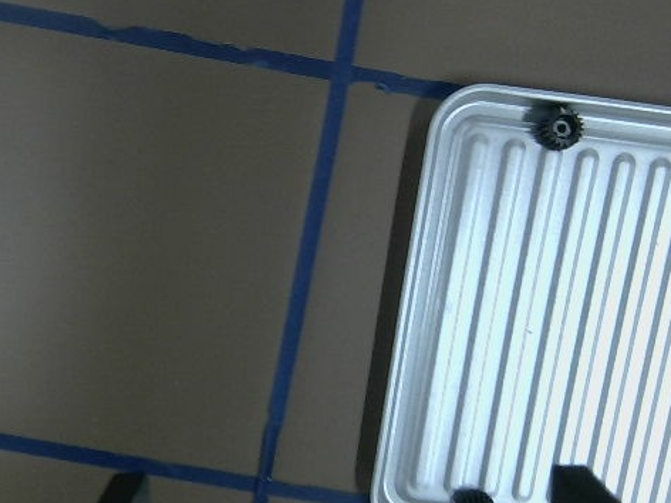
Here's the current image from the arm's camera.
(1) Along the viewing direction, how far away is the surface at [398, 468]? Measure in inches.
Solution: About 15.2 in
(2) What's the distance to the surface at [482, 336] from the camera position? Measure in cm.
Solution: About 37.8 cm
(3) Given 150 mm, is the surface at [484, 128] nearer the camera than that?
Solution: No
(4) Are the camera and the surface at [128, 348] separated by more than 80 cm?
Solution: No
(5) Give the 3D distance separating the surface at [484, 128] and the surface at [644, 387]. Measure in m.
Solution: About 0.175 m
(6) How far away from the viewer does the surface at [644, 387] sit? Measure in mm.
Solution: About 387 mm
